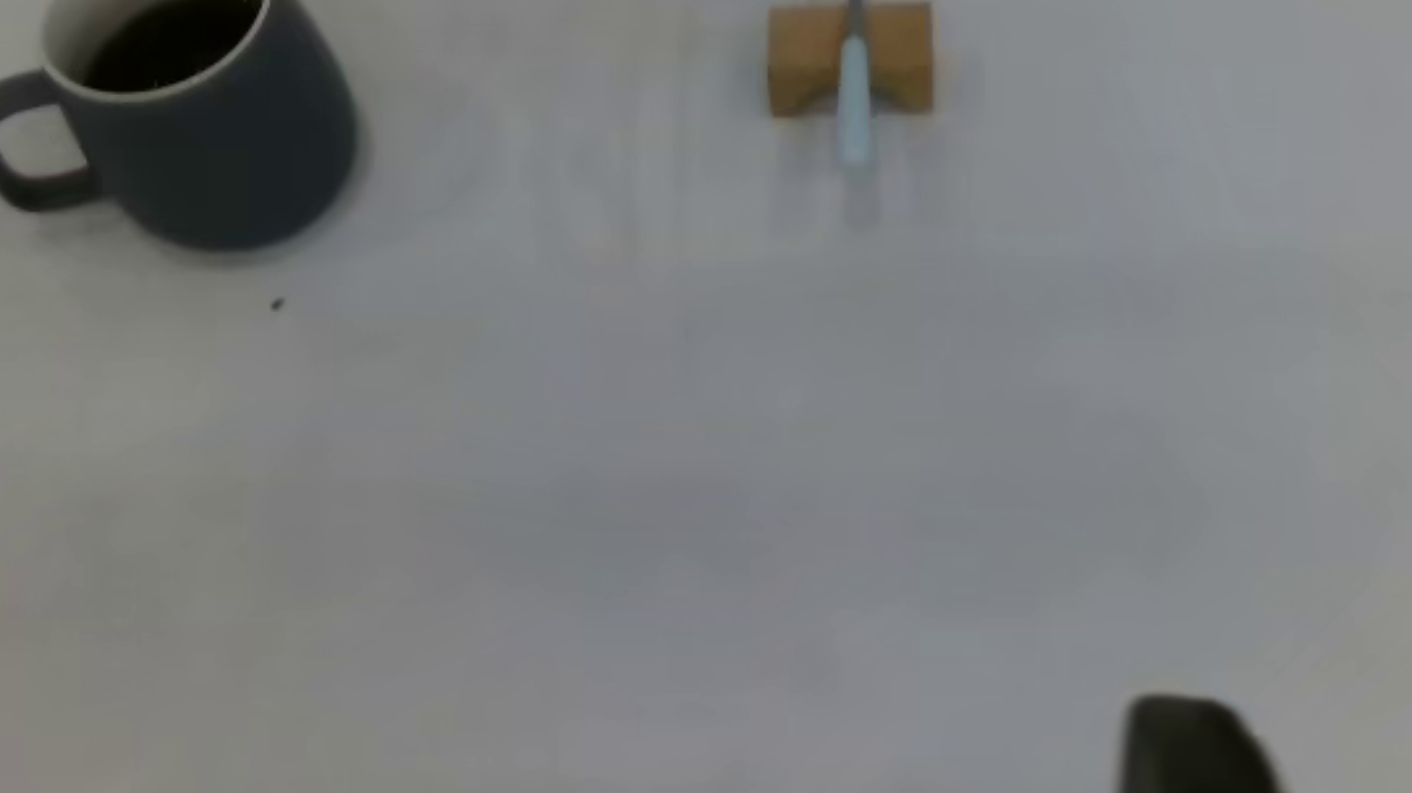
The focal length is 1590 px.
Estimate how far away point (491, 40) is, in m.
0.627
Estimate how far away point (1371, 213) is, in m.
0.571
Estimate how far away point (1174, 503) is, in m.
0.524
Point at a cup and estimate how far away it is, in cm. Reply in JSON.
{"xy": [223, 155], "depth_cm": 53.7}
